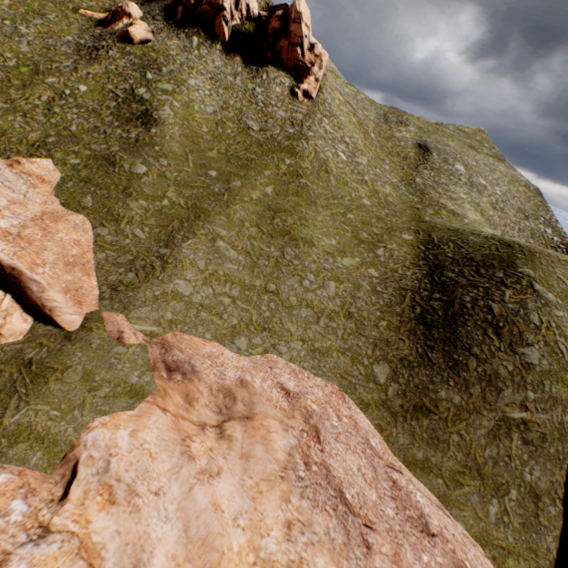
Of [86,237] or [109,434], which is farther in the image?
[86,237]

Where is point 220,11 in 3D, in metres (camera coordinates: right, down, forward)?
(-8.43, -36.16, 37.75)

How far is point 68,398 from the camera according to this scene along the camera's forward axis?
47.6ft

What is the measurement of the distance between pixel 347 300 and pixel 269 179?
1538 centimetres

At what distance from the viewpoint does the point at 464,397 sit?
19406 mm

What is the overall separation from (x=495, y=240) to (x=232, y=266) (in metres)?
24.7

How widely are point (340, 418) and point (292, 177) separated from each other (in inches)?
946

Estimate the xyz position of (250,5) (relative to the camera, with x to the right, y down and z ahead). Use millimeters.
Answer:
(-4662, -38973, 39781)

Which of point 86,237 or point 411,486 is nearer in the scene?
point 411,486

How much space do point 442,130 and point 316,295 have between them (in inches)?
2435

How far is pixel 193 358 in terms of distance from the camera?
1711cm

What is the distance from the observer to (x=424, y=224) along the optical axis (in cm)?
3209

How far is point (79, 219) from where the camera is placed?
21.6 m

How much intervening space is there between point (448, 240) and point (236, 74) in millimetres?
35218

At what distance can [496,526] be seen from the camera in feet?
55.0

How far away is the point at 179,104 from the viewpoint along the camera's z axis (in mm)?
31812

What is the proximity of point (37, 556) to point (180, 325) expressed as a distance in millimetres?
11094

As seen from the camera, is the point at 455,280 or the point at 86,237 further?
the point at 455,280

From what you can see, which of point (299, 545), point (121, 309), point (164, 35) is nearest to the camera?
point (299, 545)

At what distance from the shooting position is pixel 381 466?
1625cm

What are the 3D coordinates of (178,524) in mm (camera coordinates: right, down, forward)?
(-4447, 10150, 12008)

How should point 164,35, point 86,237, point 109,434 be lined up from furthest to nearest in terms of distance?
point 164,35, point 86,237, point 109,434

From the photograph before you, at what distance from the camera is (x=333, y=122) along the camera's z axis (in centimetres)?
4019
